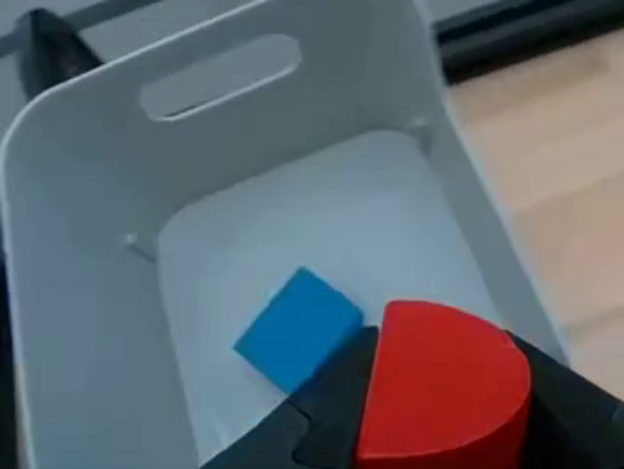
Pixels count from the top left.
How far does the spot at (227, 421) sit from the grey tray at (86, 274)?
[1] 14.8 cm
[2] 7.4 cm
[2]
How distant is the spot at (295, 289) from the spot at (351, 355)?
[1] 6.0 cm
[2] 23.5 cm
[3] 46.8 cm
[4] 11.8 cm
[4]
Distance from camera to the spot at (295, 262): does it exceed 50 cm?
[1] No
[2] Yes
[1]
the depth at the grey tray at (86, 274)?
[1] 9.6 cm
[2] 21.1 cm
[2]
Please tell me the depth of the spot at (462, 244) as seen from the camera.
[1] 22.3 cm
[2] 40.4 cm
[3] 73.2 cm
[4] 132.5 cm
[1]
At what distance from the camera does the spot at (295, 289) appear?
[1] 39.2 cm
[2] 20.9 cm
[2]
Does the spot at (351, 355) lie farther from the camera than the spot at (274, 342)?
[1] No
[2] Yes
[1]
